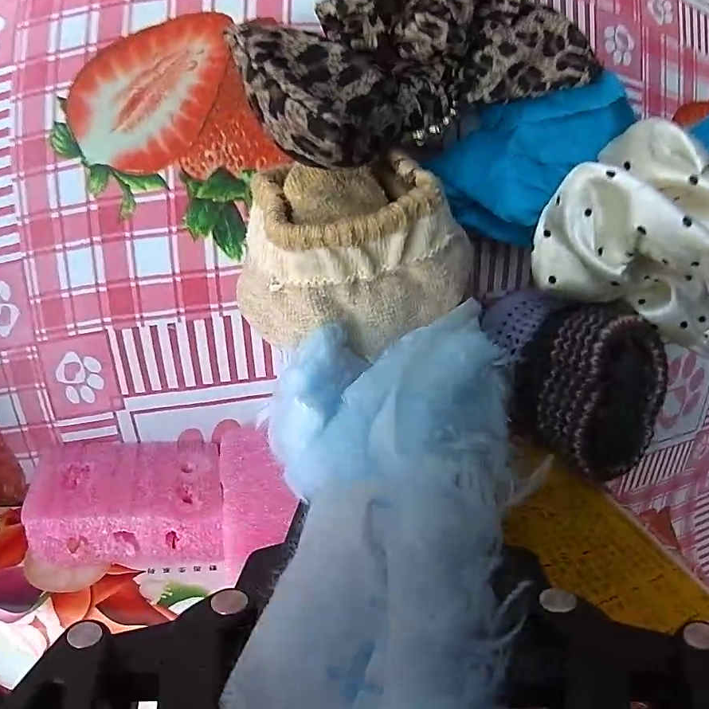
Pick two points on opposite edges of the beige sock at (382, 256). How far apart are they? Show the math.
Physical size ≈ 6.5 cm
Edge pixels: (241, 271), (471, 247)
Apparent size = √((471 - 241)² + (271 - 247)²) = 231 px
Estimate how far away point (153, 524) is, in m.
0.137
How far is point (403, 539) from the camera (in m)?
0.081
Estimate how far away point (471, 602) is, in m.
0.075
